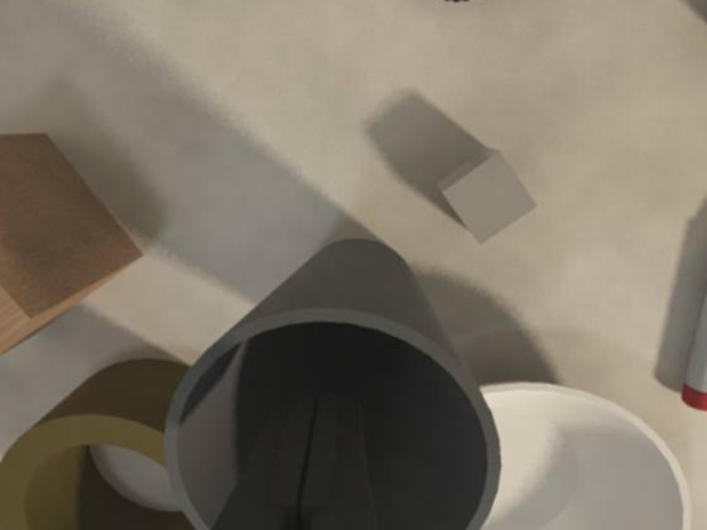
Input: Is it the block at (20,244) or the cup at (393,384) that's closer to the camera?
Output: the block
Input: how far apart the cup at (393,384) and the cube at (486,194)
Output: ~8.0 centimeters
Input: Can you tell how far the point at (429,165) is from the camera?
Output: ~20.8 centimeters
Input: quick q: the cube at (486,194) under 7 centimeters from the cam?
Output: no
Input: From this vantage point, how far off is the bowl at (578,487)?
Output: ~24.0 centimeters
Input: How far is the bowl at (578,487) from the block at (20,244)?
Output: ~25.6 centimeters
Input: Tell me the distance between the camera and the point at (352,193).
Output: ~21.3 centimeters
